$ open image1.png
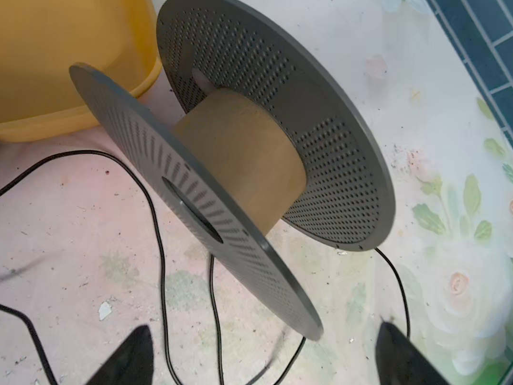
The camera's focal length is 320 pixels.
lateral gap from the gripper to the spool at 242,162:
0.4 inches to the left
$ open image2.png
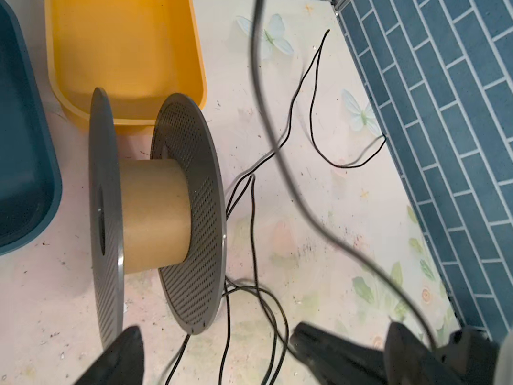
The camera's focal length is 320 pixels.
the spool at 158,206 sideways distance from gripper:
3.1 inches to the left
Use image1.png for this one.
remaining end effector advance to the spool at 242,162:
3.7 inches
